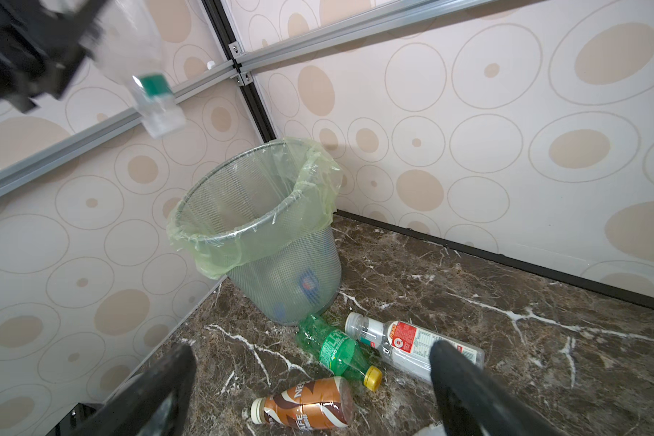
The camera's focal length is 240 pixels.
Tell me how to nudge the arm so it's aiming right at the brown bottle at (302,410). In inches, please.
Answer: left by 0.5 inches / down by 12.0 inches
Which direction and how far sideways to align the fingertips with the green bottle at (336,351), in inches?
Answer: right by 1.5 inches
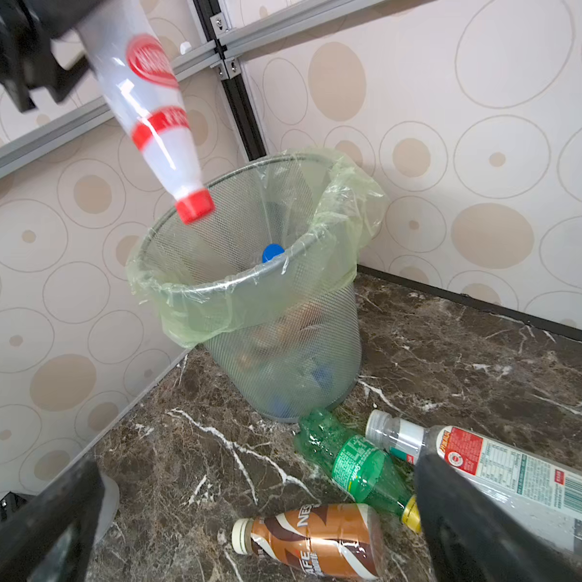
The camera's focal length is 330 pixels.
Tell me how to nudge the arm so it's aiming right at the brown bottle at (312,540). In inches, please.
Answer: right by 2.1 inches / down by 10.5 inches
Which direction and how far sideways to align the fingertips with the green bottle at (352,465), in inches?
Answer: right by 4.1 inches
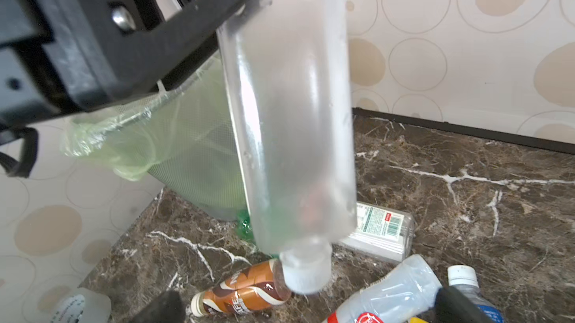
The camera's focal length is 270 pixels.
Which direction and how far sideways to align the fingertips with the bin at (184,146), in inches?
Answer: left by 6.8 inches
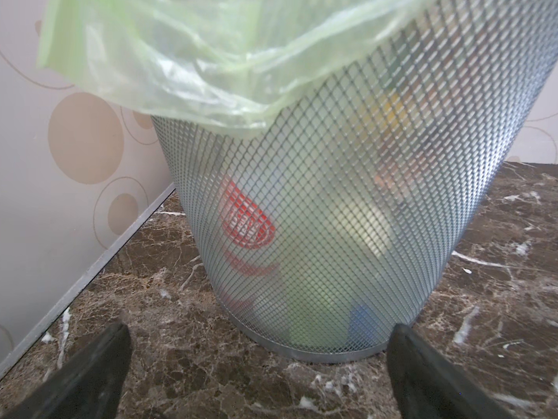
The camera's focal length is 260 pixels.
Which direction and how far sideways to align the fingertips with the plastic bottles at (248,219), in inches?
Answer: left by 0.2 inches
